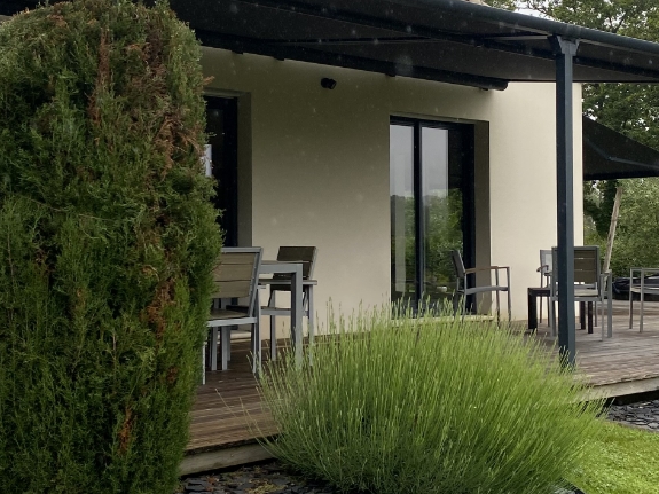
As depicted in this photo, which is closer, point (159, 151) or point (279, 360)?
point (159, 151)

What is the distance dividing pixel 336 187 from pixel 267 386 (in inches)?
204

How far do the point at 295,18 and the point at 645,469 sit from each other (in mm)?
4106

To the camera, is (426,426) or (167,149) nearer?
(167,149)

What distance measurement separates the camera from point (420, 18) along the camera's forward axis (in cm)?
700

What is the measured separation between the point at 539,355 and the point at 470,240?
6.38 metres

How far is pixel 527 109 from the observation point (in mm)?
11472

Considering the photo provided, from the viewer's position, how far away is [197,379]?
3.81 meters

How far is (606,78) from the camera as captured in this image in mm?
9818

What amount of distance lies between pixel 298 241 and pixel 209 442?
16.5 ft

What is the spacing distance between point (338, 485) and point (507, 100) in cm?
785

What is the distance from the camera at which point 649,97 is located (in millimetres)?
27215

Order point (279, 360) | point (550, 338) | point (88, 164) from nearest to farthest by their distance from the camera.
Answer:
point (88, 164) → point (279, 360) → point (550, 338)

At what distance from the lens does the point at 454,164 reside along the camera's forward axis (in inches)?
441

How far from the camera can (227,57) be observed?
870cm

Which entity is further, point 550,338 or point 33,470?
point 550,338

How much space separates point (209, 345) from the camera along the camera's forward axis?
7272 mm

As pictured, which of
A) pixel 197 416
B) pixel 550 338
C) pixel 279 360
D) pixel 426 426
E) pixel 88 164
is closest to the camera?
pixel 88 164

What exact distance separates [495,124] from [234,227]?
12.4 ft

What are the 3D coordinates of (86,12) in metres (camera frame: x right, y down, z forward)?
(-0.91, -0.88, 3.42)

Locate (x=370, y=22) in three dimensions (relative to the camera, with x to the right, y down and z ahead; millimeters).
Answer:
(314, -1714, 7096)

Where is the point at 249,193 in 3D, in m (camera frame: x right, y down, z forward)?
(-0.77, -0.52, 8.95)

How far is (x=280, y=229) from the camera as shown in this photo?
9173 mm
